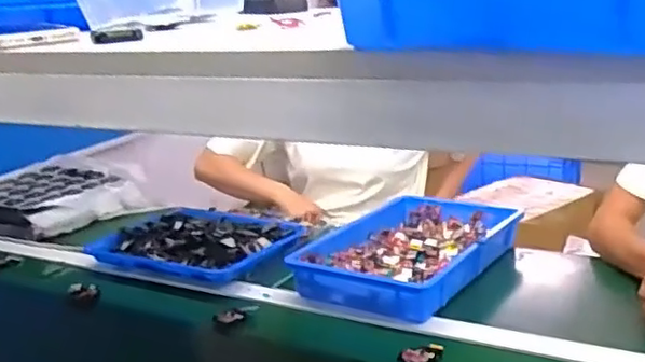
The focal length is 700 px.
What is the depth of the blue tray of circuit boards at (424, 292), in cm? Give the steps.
Endpoints: (315, 303), (511, 208)
Real size ~ 35.9 cm
Apparent size = sqrt((511 - 315)**2 + (303 - 208)**2) = 218 px
Depth = focal length * real size / apparent size = 700 * 35.9 / 218 = 115.3 cm
